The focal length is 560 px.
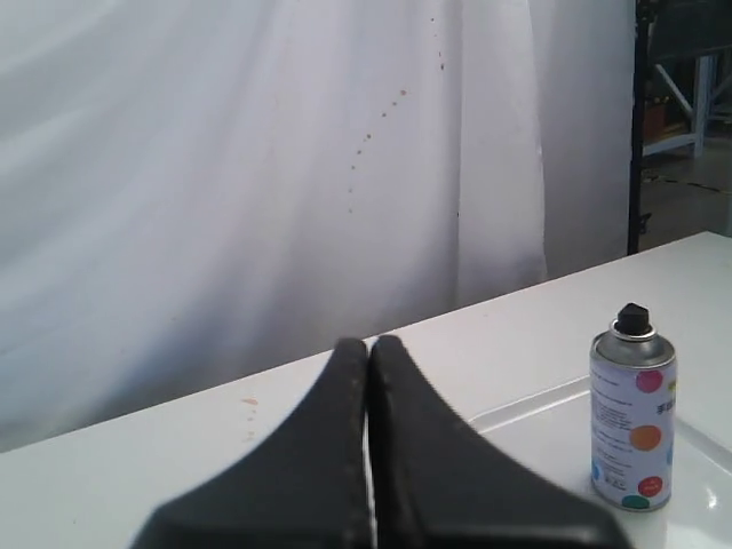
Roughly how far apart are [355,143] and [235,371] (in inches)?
14.54

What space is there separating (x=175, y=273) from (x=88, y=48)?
0.286 metres

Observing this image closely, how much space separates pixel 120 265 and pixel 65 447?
222mm

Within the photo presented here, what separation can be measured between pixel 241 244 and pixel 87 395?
28.0 centimetres

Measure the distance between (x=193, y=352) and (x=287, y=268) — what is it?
0.173m

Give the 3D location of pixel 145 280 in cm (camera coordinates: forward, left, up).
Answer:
(73.8, 28.5, -4.1)

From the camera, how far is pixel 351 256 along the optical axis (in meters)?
0.838

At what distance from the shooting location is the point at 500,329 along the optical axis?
2.366 ft

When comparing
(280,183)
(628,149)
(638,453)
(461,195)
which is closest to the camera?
(638,453)

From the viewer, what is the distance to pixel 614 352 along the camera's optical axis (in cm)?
40.9

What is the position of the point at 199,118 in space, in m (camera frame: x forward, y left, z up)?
(0.698, 0.203, 0.161)

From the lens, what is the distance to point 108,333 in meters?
0.738

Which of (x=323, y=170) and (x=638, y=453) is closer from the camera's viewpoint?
(x=638, y=453)

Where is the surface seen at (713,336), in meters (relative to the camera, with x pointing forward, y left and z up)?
(0.653, -0.401, -0.101)

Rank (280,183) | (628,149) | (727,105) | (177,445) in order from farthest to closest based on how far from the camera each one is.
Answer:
(727,105), (628,149), (280,183), (177,445)

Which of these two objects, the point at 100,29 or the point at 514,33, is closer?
the point at 100,29

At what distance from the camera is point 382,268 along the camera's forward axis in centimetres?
86.1

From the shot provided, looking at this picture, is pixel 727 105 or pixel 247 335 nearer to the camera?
pixel 247 335

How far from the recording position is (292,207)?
780 millimetres

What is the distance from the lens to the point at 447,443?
0.078 m

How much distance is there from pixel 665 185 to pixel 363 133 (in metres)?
2.972

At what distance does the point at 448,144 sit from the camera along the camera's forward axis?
32.43 inches

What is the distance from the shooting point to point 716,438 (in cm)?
49.8
